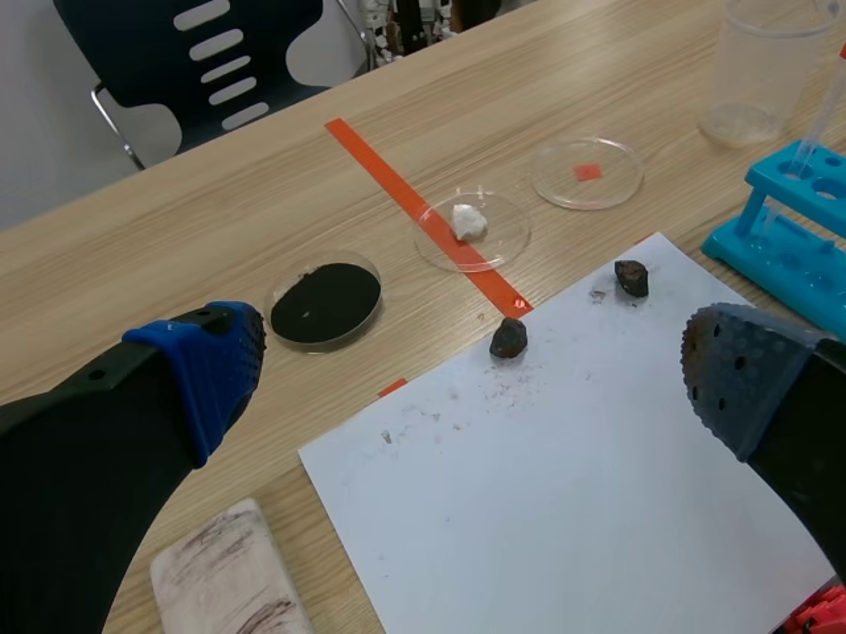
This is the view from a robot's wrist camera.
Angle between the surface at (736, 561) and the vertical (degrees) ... 89
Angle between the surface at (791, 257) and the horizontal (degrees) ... 7
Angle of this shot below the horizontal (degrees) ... 51
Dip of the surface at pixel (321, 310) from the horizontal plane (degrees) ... 2
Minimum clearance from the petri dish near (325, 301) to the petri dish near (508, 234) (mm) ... 39
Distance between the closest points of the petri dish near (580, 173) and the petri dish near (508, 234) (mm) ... 26
